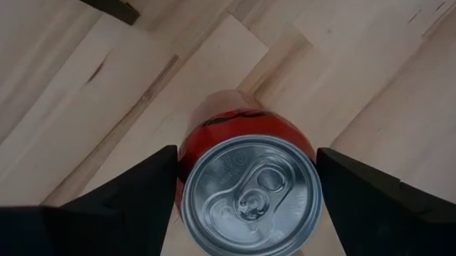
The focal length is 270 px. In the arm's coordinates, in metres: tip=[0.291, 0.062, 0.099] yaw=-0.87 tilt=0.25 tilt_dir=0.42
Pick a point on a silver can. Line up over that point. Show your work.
Silver can: at (250, 208)
Where the gripper would land: (254, 162)
Offset right in the image ≈ -0.003 m
Offset up in the image ≈ -0.014 m
Image right, in the arm's axes = (cos(yaw), sin(yaw)) = (cos(-0.87), sin(-0.87)) = (0.645, -0.764)
Image up, in the arm's axes = (-sin(yaw), cos(yaw)) = (0.764, 0.645)
Move = offset right × image right + offset up × image up = -0.003 × (0.645, -0.764) + (-0.014) × (0.764, 0.645) = (-0.013, -0.007) m
Target = tip + move = (0.291, 0.062) + (-0.013, -0.007) = (0.278, 0.055) m
Distance to move = √((-0.013)² + (-0.007)²) = 0.015 m
Lined up before the move (within 0.02 m)? 0.015 < 0.02, so yes
